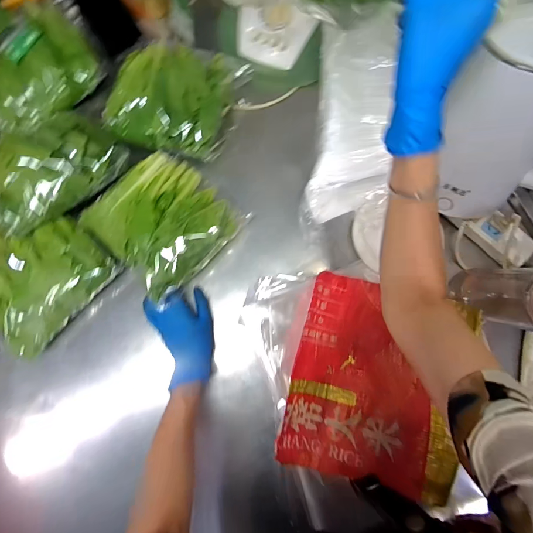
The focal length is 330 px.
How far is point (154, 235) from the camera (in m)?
0.475
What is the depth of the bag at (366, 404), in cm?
47.4
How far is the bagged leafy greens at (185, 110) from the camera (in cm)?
51.8
